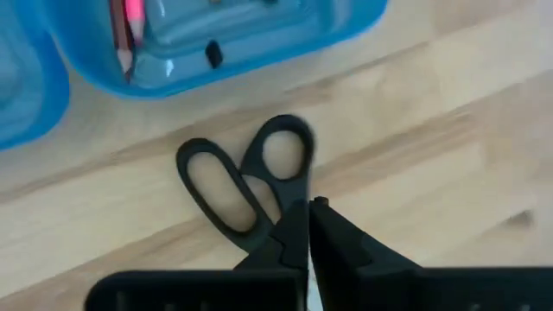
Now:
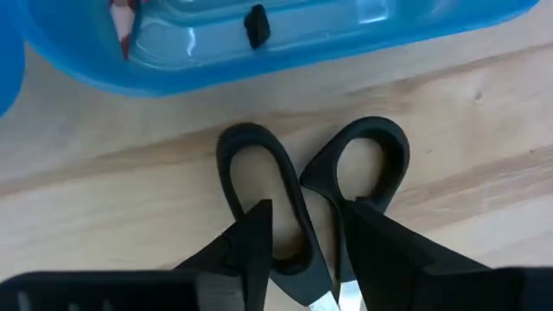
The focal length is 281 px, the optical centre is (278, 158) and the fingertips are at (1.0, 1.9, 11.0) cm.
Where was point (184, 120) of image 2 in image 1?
[169, 119]
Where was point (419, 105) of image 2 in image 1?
[336, 96]
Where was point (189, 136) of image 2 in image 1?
[171, 134]
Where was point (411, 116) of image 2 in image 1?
[331, 103]
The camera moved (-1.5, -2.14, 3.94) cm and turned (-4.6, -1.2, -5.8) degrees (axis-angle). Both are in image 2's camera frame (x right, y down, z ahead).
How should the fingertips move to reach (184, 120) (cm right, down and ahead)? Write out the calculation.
Same point in image 1: (169, 119)
Lens distortion: small
Corrected for the turn = (169, 119) rotated by (4.6, 1.2, 5.8) degrees = (180, 85)
Parallax in y = 85 - 120 = -35 px
Pixels from centre = 85 - 158 = -73 px
Depth = (focal length × move down - pixels from centre × move ahead) / parallax = (281 × (-2.14) - (-73) × 3.94) / (-35) = (-601.34 - (-287.62)) / (-35) = -313.72 / (-35) = 9.0 cm
Right of the camera = (x - centre x) × depth / focal length = (184 - 278) × 9.0 / 281 = -3.0 cm
Down from the camera = (y - centre y) × depth / focal length = (120 - 158) × 9.0 / 281 = -1.2 cm
From the fingertips = (right, down, depth) - fingertips = (-3.0, -1.2, 9.0) - (1.0, 1.9, 11.0) = (-4.0, -3.1, -2.0) cm
Would closing now pinch that exact spot? no
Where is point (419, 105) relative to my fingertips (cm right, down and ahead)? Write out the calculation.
Same point in image 1: (336, 96)
Lens distortion: small
Corrected for the turn = (336, 96) rotated by (4.6, 1.2, 5.8) degrees = (351, 78)
Parallax in x = 351 - 419 = -68 px
Pixels from centre = 351 - 278 = 73 px
Depth = (focal length × move right - pixels from centre × move ahead) / parallax = (281 × (-1.5) - 73 × 3.94) / (-68) = (-421.5 - 287.62) / (-68) = -709.12 / (-68) = 10.4 cm
Right of the camera = (x - centre x) × depth / focal length = (419 - 278) × 10.4 / 281 = 5.2 cm
Down from the camera = (y - centre y) × depth / focal length = (105 - 158) × 10.4 / 281 = -2.0 cm
From the fingertips = (right, down, depth) - fingertips = (5.2, -2.0, 10.4) - (1.0, 1.9, 11.0) = (4.2, -3.9, -0.6) cm
Would closing now pinch that exact spot? no
